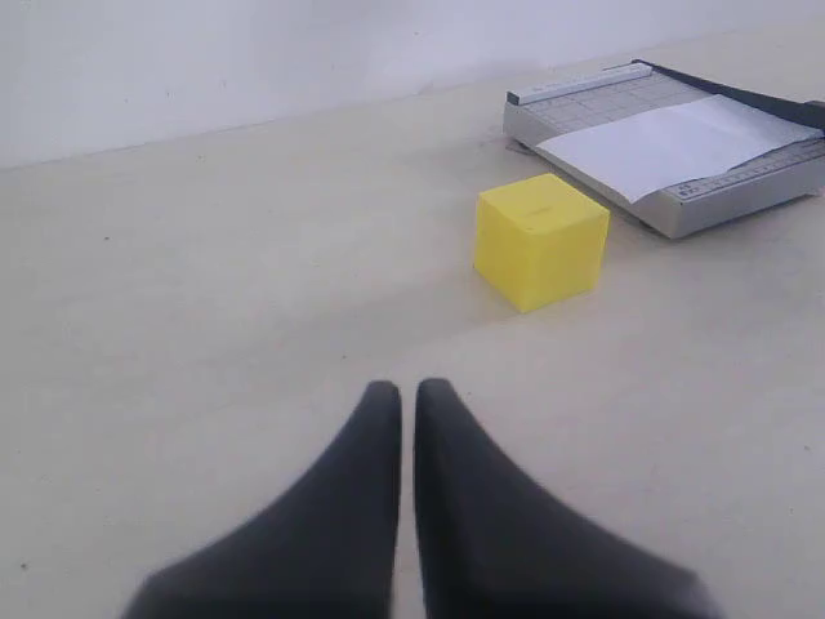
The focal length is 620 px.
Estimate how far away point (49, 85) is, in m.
0.56
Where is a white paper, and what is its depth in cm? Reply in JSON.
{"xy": [677, 139], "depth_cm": 51.6}
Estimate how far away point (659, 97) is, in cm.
59.1
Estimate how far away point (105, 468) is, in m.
0.31
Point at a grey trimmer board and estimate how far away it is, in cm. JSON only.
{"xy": [696, 206], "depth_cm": 44.7}
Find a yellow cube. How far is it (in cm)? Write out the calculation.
Location: (542, 240)
Endpoints: (475, 260), (608, 220)
Span in pixels = √((608 - 475)² + (260 - 220)²) = 139 px
Real span ≈ 9.0 cm
Depth = focal length · real span / span in pixels = 620 · 9.0 / 139 = 40.1 cm
